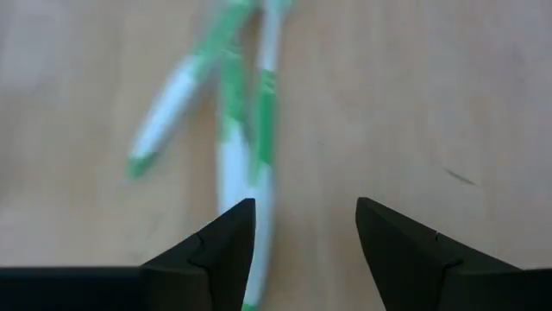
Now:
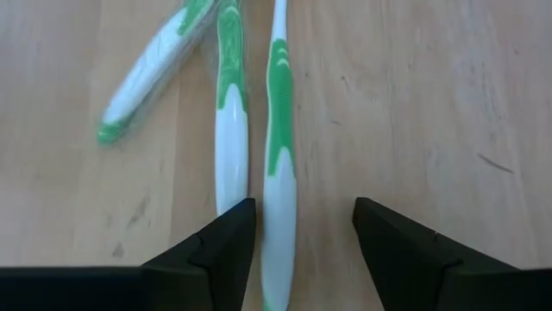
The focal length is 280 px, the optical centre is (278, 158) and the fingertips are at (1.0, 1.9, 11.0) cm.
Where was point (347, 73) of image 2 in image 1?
[330, 99]
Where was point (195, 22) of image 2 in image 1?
[208, 68]
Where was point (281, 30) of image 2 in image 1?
[270, 63]
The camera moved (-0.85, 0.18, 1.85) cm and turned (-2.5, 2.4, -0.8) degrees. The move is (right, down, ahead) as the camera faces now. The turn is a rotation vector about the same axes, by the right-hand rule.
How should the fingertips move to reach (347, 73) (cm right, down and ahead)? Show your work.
Match in image 1: (330, 99)
Lens distortion: small
With the camera's turn undone = (330, 99) rotated by (2.5, -2.4, 0.8) degrees = (319, 87)
Shift in x = 319 − 347 = -28 px
Pixels from centre = 319 − 278 = 41 px
Depth = (focal length × move right − pixels from centre × move ahead) ÷ shift = (280 × (-0.85) − 41 × 1.85) ÷ (-28) = (-238 − 75.85) ÷ (-28) = -313.85 ÷ (-28) = 11.2 cm
Right of the camera = (x − centre x) × depth ÷ focal length = (347 − 278) × 11.2 ÷ 280 = 2.8 cm
Down from the camera = (y − centre y) × depth ÷ focal length = (73 − 158) × 11.2 ÷ 280 = -3.4 cm
From the fingertips = (right, down, depth) − fingertips = (2.8, -3.4, 11.2) − (1.0, 1.9, 11.0) = (1.8, -5.3, 0.2) cm
Between the fingers? no
